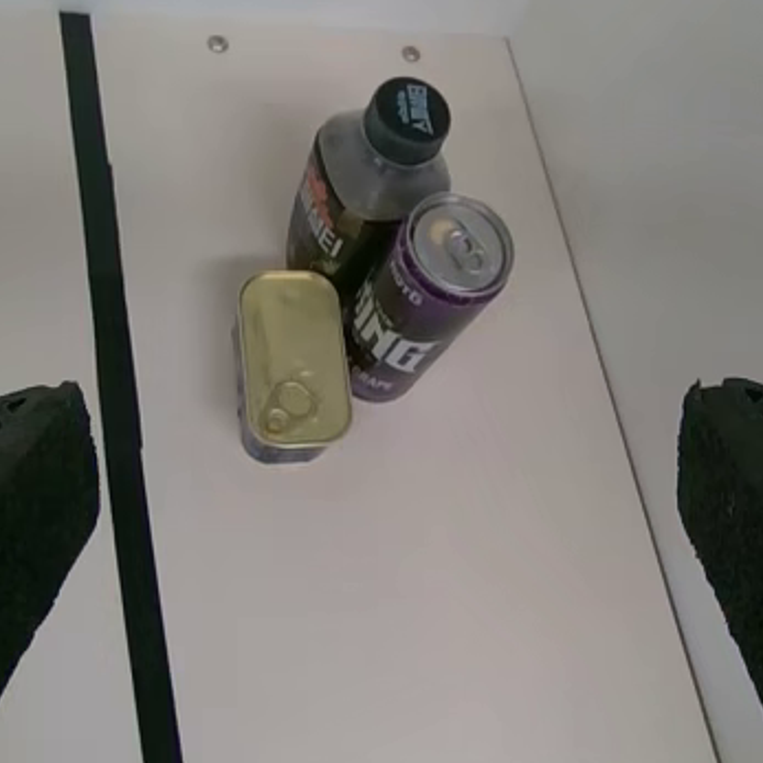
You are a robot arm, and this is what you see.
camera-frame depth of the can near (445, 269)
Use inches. 15.7in
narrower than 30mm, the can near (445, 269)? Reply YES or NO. NO
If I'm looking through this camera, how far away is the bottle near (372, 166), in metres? 0.423m
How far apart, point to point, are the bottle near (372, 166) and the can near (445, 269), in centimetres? 6.8cm
